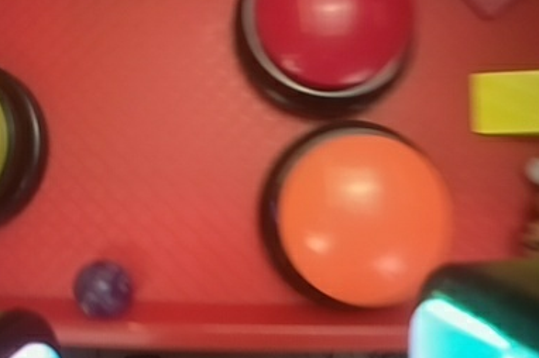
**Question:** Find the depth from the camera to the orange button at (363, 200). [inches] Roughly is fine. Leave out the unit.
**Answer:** 8

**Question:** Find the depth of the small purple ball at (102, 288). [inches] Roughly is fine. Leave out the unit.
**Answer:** 8

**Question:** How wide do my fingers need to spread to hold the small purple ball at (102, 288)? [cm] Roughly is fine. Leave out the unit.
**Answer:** 3

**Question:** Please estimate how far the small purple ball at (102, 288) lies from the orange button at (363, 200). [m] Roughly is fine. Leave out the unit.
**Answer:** 0.12

